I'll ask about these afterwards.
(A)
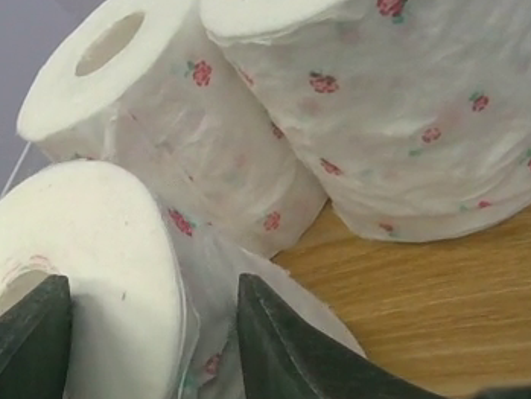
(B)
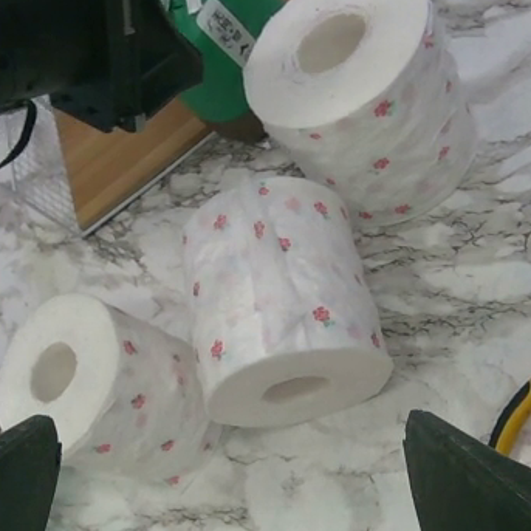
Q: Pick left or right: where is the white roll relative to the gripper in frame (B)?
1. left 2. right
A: 2
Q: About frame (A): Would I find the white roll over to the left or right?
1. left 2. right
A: 2
